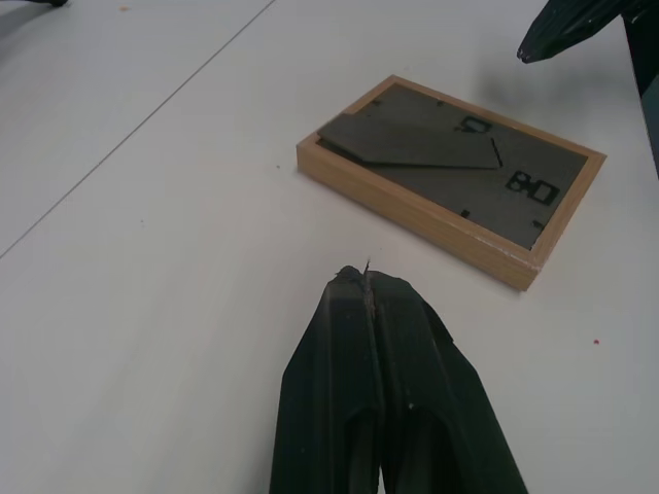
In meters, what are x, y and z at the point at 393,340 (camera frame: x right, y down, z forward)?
(0.011, 0.015, 0.066)

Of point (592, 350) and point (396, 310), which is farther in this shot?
point (592, 350)

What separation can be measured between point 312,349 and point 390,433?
0.059 feet

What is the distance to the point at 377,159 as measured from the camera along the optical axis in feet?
0.817

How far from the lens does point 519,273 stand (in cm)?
20.8

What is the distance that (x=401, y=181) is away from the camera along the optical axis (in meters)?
0.241

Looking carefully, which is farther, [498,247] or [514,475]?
[498,247]

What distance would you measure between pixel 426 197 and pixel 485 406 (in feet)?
0.603

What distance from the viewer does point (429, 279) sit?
225 millimetres

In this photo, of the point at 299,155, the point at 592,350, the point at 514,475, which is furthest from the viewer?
the point at 299,155

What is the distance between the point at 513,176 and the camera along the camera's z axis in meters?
0.244

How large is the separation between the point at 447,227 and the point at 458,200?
0.069 ft

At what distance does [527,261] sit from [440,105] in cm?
14.3

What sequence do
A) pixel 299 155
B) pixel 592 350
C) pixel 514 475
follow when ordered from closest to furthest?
1. pixel 514 475
2. pixel 592 350
3. pixel 299 155

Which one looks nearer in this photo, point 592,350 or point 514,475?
point 514,475

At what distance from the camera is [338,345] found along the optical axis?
6.6 centimetres

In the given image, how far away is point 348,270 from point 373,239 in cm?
15.0

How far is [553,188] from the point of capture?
23.5cm

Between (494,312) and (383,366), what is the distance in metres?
0.169

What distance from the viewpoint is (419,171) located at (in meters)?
0.247

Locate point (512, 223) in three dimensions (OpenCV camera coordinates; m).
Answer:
(0.101, -0.013, 0.220)

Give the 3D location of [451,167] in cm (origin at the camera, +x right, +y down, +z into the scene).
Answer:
(7.6, -5.0, 24.9)

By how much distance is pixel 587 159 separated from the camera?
252 millimetres
